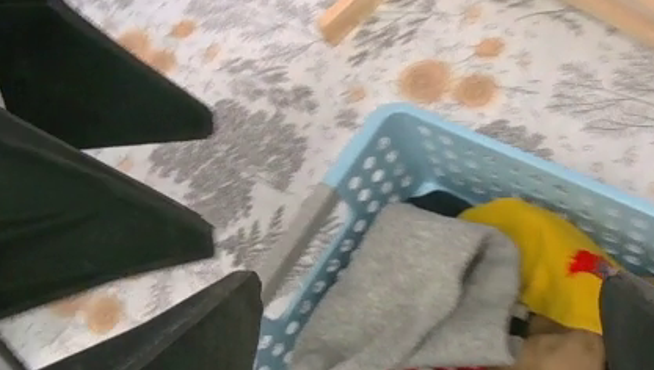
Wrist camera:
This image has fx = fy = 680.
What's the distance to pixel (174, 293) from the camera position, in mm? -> roughly 493 mm
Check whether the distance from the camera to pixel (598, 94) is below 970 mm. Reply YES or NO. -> YES
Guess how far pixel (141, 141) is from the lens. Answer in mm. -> roughly 295 mm
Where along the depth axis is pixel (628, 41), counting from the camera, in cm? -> roughly 45.5 cm
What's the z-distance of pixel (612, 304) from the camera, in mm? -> roughly 134 mm
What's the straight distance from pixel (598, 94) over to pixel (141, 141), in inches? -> roughly 12.0 in
